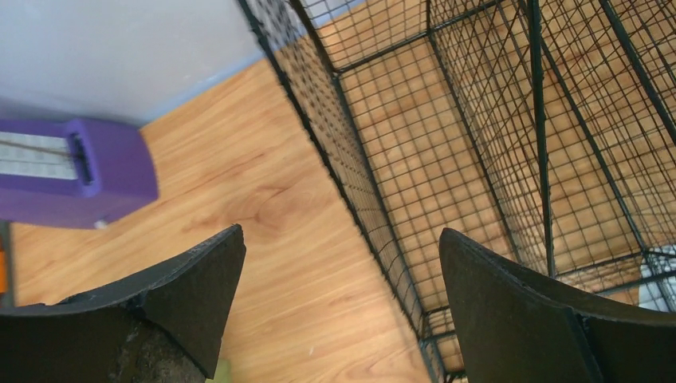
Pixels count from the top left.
Depth reading at the spot at (365, 91) (mm)? A rough figure will do.
=> around 334 mm
camera to the spot at (135, 114) distance pls
Give it in mm. A rough figure will do.
=> around 375 mm
Camera-to-spot at (183, 136) range (mm)? A rough figure will do.
=> around 378 mm
